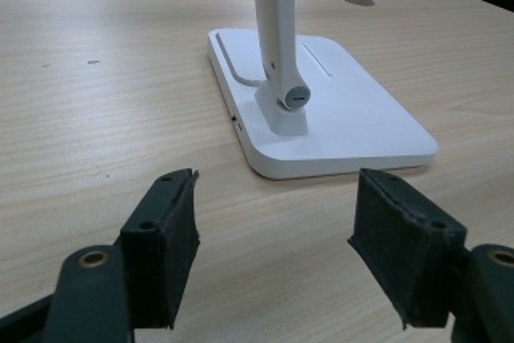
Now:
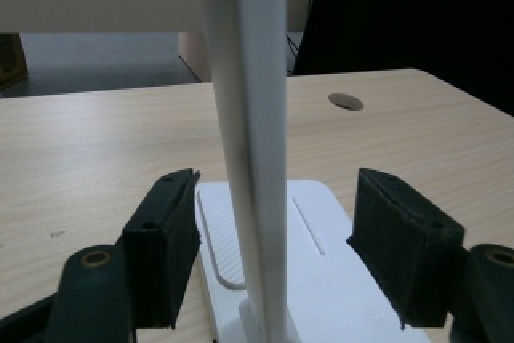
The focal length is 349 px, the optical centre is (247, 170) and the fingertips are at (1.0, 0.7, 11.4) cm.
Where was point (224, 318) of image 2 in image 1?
[242, 98]
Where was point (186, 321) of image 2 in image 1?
[206, 109]
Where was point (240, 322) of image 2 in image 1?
[256, 103]
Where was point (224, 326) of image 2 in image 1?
[242, 103]
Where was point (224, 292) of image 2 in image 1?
[242, 87]
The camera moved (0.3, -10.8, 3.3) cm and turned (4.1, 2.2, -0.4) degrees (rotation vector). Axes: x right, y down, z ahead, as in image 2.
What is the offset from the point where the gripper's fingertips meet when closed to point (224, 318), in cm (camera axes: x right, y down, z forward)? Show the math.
Match in image 1: (242, 98)
Lens distortion: small
Without the rotation = (242, 98) rotated by (-4.1, -2.2, 0.4) degrees = (229, 124)
Parallax in y = 124 - 318 = -194 px
Pixels from centre = 124 - 170 = -46 px
Depth = (focal length · move down - pixels from centre · move ahead) / parallax = (349 · (-10.8) - (-46) · 3.3) / (-194) = (-3769.2 - (-151.8)) / (-194) = -3617.4 / (-194) = 18.6 cm
Right of the camera = (x - centre x) · depth / focal length = (224 - 247) · 18.6 / 349 = -1.2 cm
Down from the camera = (y - centre y) · depth / focal length = (318 - 170) · 18.6 / 349 = 7.9 cm
From the fingertips = (right, down, depth) - fingertips = (-1.2, 7.9, 18.6) - (1.0, 0.7, 11.4) = (-2.2, 7.2, 7.2) cm
Would closing now pinch that exact spot? no
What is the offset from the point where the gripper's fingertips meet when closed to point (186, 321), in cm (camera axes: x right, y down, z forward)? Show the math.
Match in image 1: (206, 109)
Lens distortion: small
Without the rotation = (206, 109) rotated by (-4.1, -2.2, 0.4) degrees = (193, 134)
Parallax in y = 134 - 321 = -187 px
Pixels from centre = 134 - 170 = -36 px
Depth = (focal length · move down - pixels from centre · move ahead) / parallax = (349 · (-10.8) - (-36) · 3.3) / (-187) = (-3769.2 - (-118.8)) / (-187) = -3650.4 / (-187) = 19.5 cm
Right of the camera = (x - centre x) · depth / focal length = (186 - 247) · 19.5 / 349 = -3.4 cm
Down from the camera = (y - centre y) · depth / focal length = (321 - 170) · 19.5 / 349 = 8.4 cm
From the fingertips = (right, down, depth) - fingertips = (-3.4, 8.4, 19.5) - (1.0, 0.7, 11.4) = (-4.4, 7.7, 8.1) cm
Would closing now pinch that exact spot? no
